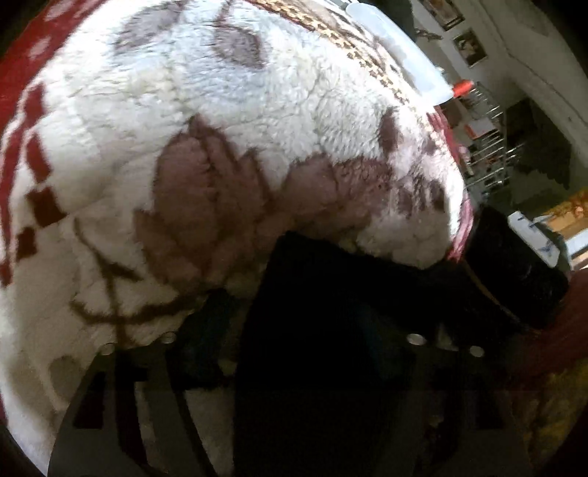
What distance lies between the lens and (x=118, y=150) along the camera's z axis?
0.069m

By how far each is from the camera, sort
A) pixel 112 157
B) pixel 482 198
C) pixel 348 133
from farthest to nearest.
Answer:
pixel 482 198 → pixel 348 133 → pixel 112 157

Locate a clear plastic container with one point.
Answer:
(401, 48)

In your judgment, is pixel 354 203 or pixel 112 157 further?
pixel 354 203

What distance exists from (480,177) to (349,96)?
15.152 feet

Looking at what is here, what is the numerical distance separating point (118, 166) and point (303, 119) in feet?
0.274

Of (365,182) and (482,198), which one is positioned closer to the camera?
(365,182)

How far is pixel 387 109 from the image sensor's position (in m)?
0.102

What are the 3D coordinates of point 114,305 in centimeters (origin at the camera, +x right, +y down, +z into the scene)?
(-9.2, 3.4, 8.8)

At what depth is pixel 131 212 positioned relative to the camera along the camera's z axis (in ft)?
0.278

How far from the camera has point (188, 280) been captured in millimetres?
109

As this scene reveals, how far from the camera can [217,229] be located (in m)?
0.101

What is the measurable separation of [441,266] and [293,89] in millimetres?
168

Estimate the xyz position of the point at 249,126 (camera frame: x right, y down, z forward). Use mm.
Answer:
(-17, -47, 83)

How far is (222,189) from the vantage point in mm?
92

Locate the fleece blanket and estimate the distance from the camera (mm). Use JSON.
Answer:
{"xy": [228, 121], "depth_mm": 80}

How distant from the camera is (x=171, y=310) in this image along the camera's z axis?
0.344 ft

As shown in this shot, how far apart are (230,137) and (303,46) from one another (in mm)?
60

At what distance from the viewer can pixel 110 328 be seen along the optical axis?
82mm

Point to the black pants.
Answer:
(323, 349)
